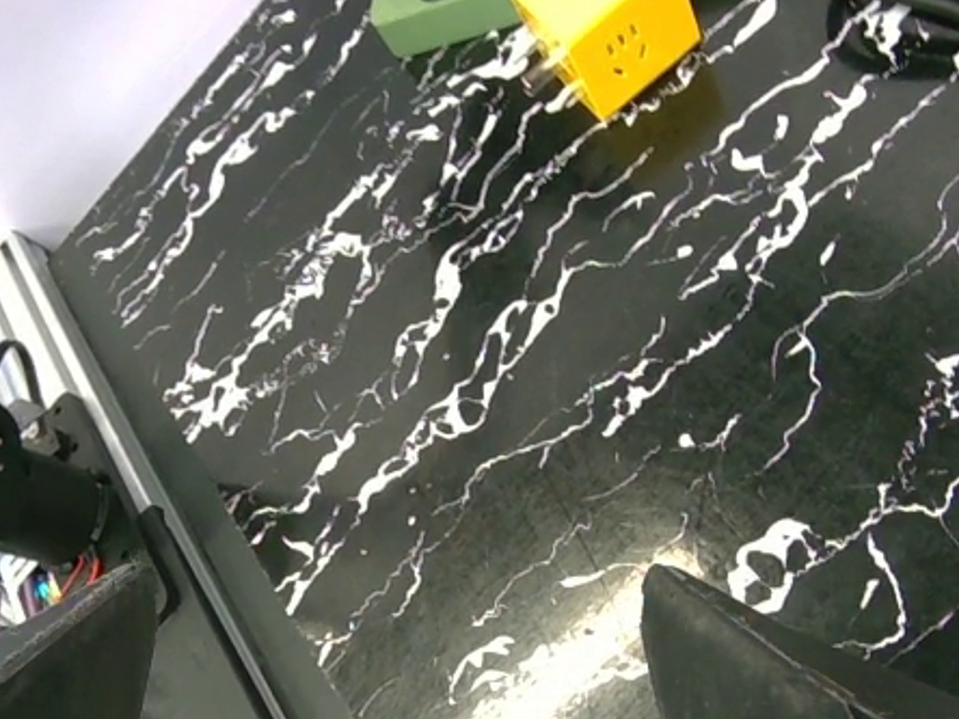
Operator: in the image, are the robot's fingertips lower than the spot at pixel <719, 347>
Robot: yes
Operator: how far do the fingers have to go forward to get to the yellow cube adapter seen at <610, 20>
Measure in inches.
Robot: 12.4 in
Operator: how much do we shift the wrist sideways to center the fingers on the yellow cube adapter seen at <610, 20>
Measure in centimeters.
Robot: right: 9.4 cm
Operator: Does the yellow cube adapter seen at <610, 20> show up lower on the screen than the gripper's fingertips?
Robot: no
